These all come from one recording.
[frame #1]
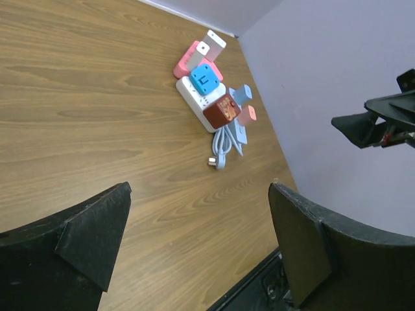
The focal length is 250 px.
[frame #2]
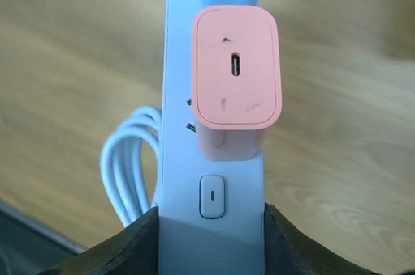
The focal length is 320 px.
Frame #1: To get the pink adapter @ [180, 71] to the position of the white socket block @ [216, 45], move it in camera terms 3.4 inches to the right, 3.0 inches up and 1.3 inches forward.
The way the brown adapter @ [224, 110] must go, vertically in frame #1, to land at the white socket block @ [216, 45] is up.
